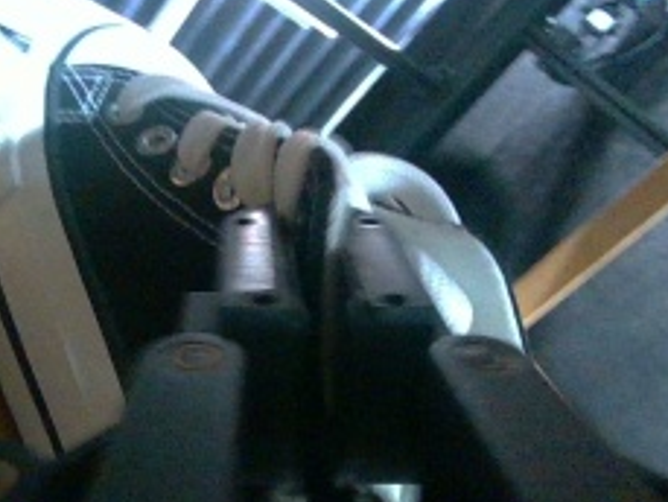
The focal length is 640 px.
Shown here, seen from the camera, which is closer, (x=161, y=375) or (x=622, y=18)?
(x=161, y=375)

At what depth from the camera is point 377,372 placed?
3.21 inches

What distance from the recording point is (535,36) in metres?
1.498

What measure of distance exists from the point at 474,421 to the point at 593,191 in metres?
1.387

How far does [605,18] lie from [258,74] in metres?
0.832

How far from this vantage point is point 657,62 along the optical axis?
1.345 metres

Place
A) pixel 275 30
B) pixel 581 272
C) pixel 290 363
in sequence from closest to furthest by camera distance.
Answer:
pixel 290 363, pixel 581 272, pixel 275 30

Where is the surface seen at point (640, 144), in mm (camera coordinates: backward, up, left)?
(-1327, 209, -589)

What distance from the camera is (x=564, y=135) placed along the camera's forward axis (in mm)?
1413

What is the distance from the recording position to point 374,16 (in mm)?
1663

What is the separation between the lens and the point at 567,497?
5.7 cm

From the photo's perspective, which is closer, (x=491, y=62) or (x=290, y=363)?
(x=290, y=363)

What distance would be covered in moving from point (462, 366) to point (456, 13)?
5.441 feet

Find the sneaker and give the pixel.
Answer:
(91, 240)

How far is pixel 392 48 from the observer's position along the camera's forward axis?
159.8 centimetres

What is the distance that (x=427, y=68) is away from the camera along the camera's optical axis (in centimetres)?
161.4

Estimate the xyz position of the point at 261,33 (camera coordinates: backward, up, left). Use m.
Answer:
(-1.682, 0.585, 0.199)

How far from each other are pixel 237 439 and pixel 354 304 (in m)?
0.027
